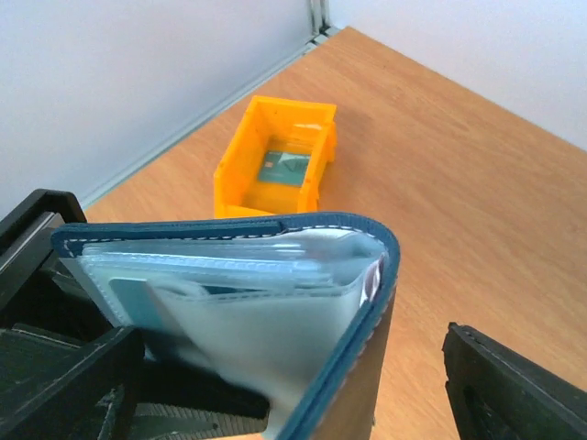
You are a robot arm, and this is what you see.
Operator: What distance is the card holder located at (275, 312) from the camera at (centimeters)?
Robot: Roughly 8 centimeters
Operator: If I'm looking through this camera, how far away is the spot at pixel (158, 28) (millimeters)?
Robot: Roughly 520 millimeters
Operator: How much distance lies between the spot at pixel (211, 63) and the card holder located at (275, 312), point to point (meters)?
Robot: Roughly 0.62 meters
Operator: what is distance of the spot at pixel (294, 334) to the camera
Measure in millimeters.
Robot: Roughly 81 millimeters
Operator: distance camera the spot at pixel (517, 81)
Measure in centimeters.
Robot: Roughly 48 centimeters
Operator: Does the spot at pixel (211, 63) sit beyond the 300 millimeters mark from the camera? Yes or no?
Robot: Yes
